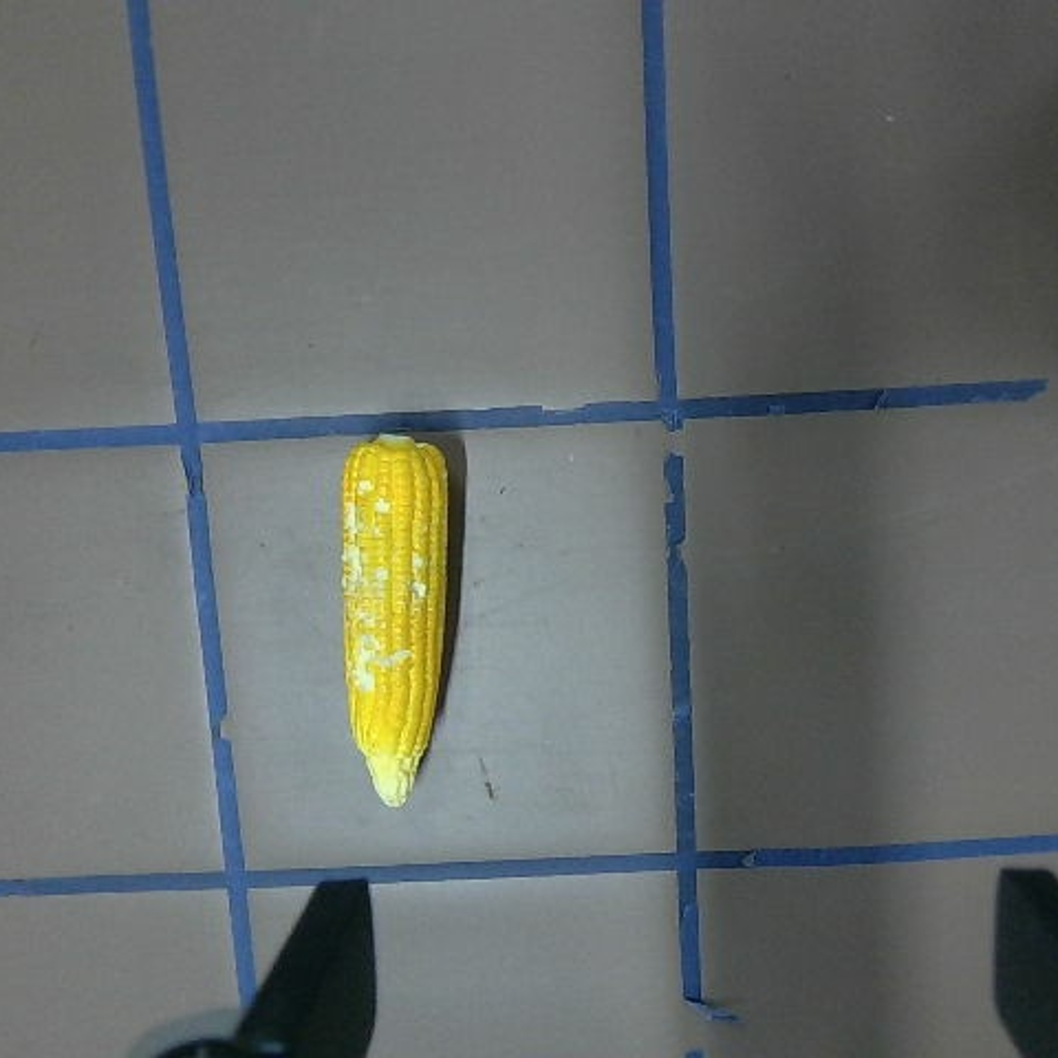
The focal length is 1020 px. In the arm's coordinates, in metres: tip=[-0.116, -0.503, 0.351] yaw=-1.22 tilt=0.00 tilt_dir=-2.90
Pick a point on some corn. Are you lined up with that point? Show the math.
Corn: at (397, 479)
Spot straight below the gripper: (627, 565)
Error right in the image ≈ -0.104 m
Error up in the image ≈ 0.048 m
Image right, in the arm's axes = (cos(yaw), sin(yaw)) = (cos(-1.22), sin(-1.22)) = (0.344, -0.939)
Image up, in the arm's axes = (-sin(yaw), cos(yaw)) = (0.939, 0.344)
Move = error right × image right + error up × image up = -0.104 × (0.344, -0.939) + 0.048 × (0.939, 0.344) = (0.009, 0.114) m
New position = tip + move = (-0.116, -0.503) + (0.009, 0.114) = (-0.107, -0.389) m
Distance to move = √(0.009² + 0.114²) = 0.114 m
Lined up (within 0.02 m)? 0.114 ≥ 0.02, so no
